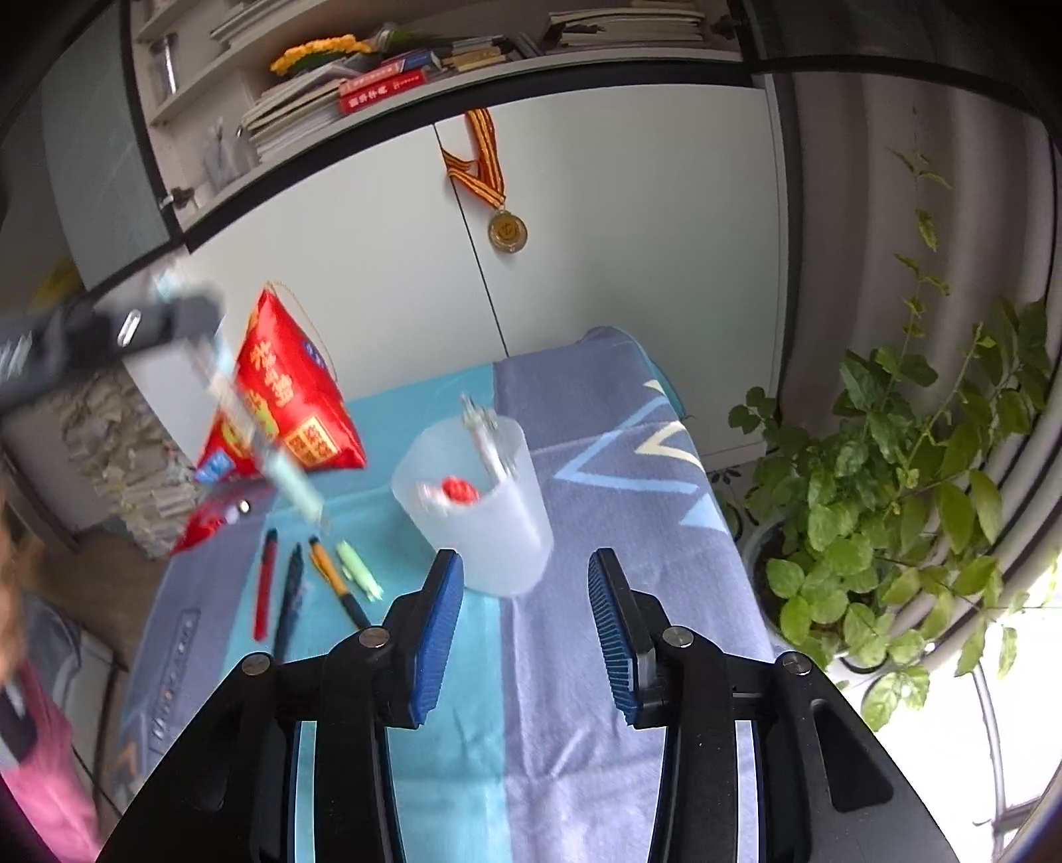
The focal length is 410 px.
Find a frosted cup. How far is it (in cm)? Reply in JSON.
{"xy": [503, 534], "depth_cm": 20.7}
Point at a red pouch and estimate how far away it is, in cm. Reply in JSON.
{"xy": [282, 372], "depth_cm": 33.3}
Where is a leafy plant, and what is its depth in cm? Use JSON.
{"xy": [857, 520], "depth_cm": 34.6}
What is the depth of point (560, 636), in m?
0.220
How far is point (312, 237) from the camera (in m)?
0.507
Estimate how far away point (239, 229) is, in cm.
47.2
